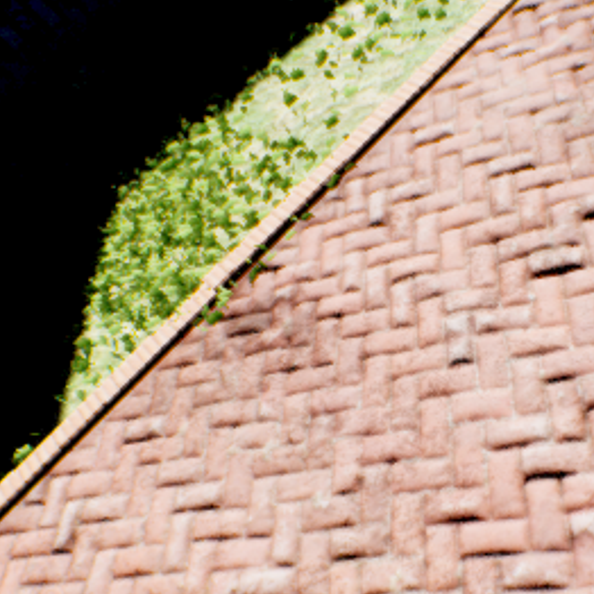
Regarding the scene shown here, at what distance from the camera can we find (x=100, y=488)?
4565mm

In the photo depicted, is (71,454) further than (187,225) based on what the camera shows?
No

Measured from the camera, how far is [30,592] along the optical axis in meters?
4.36

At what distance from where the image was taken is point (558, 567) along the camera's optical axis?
2.75m

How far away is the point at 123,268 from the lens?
5.72 meters

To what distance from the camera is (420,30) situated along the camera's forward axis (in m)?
5.89

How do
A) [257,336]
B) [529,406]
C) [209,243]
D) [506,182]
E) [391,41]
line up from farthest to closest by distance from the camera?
[391,41] > [209,243] > [257,336] > [506,182] > [529,406]

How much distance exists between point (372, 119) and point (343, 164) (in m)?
0.43

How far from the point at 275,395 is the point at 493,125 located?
2207 mm

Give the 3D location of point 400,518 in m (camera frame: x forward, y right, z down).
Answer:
(3.31, 0.49, 1.04)

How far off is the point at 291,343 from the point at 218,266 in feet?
3.19

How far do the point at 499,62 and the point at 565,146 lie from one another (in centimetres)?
111

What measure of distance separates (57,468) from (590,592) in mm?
3445

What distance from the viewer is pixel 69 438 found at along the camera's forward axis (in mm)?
4895

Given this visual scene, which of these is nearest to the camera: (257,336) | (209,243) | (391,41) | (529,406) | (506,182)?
(529,406)

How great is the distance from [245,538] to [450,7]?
4371mm

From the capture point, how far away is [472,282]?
394 cm

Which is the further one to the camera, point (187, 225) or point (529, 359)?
point (187, 225)

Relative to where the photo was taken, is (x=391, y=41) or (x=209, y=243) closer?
(x=209, y=243)

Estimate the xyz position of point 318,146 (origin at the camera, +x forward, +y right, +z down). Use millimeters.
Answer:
(5588, 215, -1096)

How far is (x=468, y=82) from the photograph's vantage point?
5.06 meters

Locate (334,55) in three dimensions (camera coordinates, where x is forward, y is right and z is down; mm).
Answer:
(6222, 372, -1956)

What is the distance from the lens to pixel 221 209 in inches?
220
